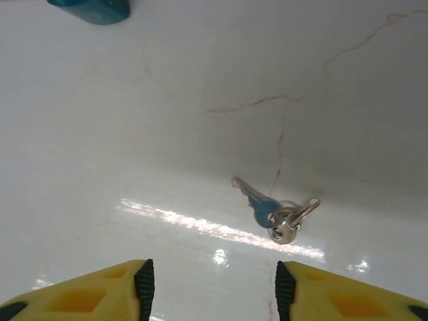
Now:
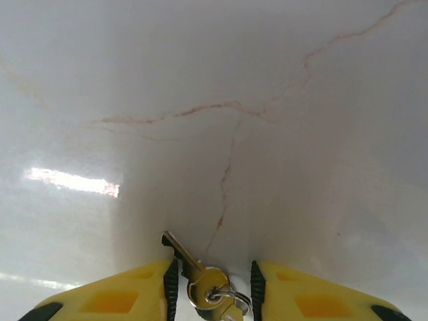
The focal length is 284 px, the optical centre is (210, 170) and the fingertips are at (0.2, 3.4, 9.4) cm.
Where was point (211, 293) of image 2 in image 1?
[270, 217]
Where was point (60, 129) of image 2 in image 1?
[184, 118]
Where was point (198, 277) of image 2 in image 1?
[259, 207]
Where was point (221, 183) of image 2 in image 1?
[278, 145]
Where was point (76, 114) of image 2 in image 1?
[194, 109]
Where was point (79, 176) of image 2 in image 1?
[193, 145]
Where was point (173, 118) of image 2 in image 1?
[248, 107]
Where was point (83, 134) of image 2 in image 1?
[197, 120]
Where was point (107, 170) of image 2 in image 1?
[209, 141]
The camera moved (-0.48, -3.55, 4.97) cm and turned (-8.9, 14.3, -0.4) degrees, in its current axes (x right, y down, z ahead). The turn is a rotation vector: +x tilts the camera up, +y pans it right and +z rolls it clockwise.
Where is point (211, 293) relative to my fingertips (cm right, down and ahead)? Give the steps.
In image 1: (270, 217)
Lens distortion: small
Without the rotation = (270, 217) rotated by (8.9, -14.3, 0.4) degrees = (198, 172)
Disparity in y = 172 - 293 = -121 px
Pixels from centre = 172 - 170 = 2 px
Depth = (focal length * move down - pixels from centre * move ahead) / disparity = (284 * (-3.55) - 2 * 4.97) / (-121) = (-1008.2 - 9.94) / (-121) = -1018.14 / (-121) = 8.4 cm
Right of the camera = (x - centre x) * depth / focal length = (211 - 210) * 8.4 / 284 = 0.0 cm
Down from the camera = (y - centre y) * depth / focal length = (293 - 170) * 8.4 / 284 = 3.6 cm
Offset = (right, down, depth) - fingertips = (0.0, 3.6, 8.4) - (0.2, 3.4, 9.4) = (-0.2, 0.2, -1.0) cm
Is that point where the fingertips would close? yes
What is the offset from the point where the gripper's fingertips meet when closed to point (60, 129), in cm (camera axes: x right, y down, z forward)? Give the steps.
In image 1: (184, 118)
Lens distortion: small
Without the rotation = (184, 118) rotated by (8.9, -14.3, 0.4) degrees = (107, 65)
Disparity in y = 65 - 129 = -64 px
Pixels from centre = 65 - 170 = -105 px
Depth = (focal length * move down - pixels from centre * move ahead) / disparity = (284 * (-3.55) - (-105) * 4.97) / (-64) = (-1008.2 - (-521.85)) / (-64) = -486.35 / (-64) = 7.6 cm
Right of the camera = (x - centre x) * depth / focal length = (60 - 210) * 7.6 / 284 = -4.0 cm
Down from the camera = (y - centre y) * depth / focal length = (129 - 170) * 7.6 / 284 = -1.1 cm
Offset = (right, down, depth) - fingertips = (-4.0, -1.1, 7.6) - (0.2, 3.4, 9.4) = (-4.2, -4.5, -1.8) cm
Is that point where the fingertips would close? no
